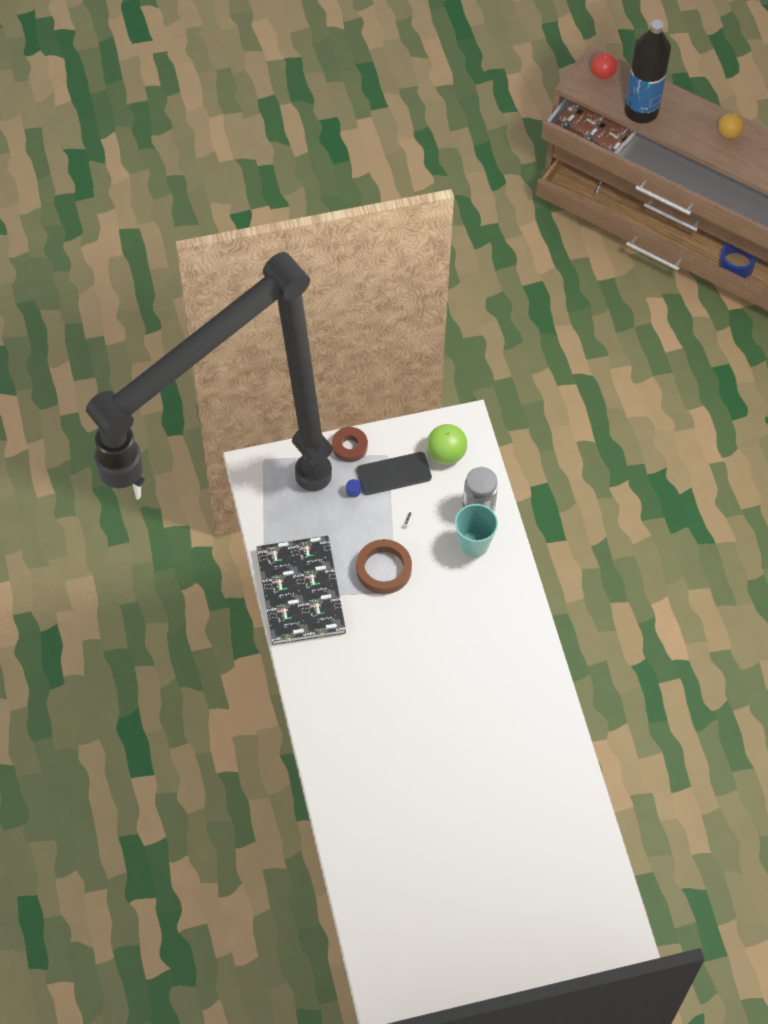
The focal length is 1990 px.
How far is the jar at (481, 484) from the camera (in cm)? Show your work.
Real size ≈ 7.2 cm
Endpoints: (479, 503), (483, 467)
Size in the image = √((483 − 479)² + (503 − 467)²) = 36 px
Depth = focal length × real size ÷ size in the image = 1990 × 7.2 ÷ 36 = 398.0 cm
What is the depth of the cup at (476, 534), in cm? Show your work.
Real size ≈ 10.0 cm
Endpoints: (476, 504), (476, 556)
Size in the image = 556 − 504 = 52 px
Depth = focal length × real size ÷ size in the image = 1990 × 10.0 ÷ 52 = 382.7 cm
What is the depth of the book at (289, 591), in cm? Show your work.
Real size ≈ 14.0 cm
Endpoints: (264, 596), (336, 584)
Size in the image = √((336 − 264)² + (596 − 584)²) = 73 px
Depth = focal length × real size ÷ size in the image = 1990 × 14.0 ÷ 73 = 381.6 cm
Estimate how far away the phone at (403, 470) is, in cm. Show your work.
Real size ≈ 13.8 cm
Endpoints: (360, 480), (428, 465)
Size in the image = √((428 − 360)² + (480 − 465)²) = 70 px
Depth = focal length × real size ÷ size in the image = 1990 × 13.8 ÷ 70 = 392.3 cm
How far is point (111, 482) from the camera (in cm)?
341.9
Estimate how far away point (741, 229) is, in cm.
495.3
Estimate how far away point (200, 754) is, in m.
4.652
